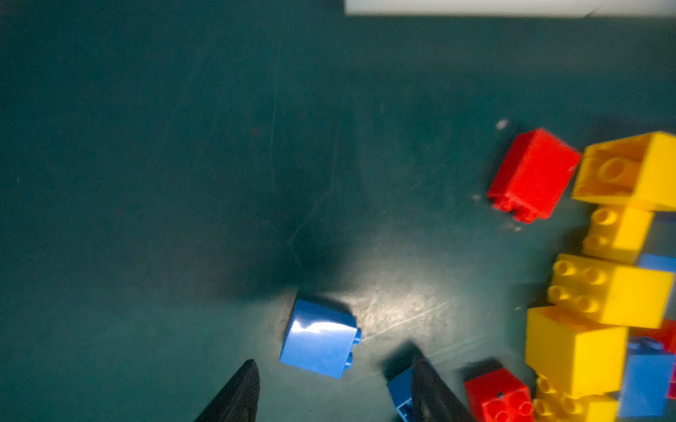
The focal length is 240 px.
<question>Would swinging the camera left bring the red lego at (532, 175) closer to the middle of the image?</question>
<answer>no</answer>
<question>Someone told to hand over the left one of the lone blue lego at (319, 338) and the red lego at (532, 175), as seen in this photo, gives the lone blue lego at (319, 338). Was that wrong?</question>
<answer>no</answer>
